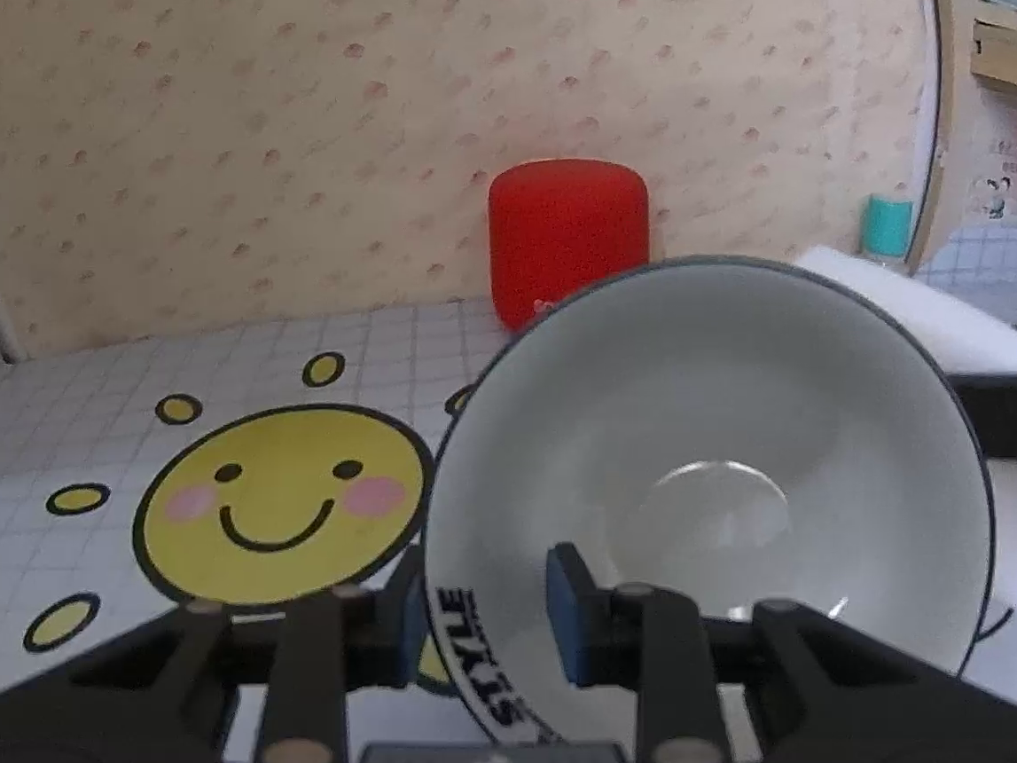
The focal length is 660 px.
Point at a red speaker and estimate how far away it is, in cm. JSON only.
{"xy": [567, 221], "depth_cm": 28.4}
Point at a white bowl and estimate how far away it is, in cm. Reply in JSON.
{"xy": [735, 433], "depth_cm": 15.3}
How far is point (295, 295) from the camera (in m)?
0.370
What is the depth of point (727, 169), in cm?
34.4
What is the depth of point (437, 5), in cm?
28.4
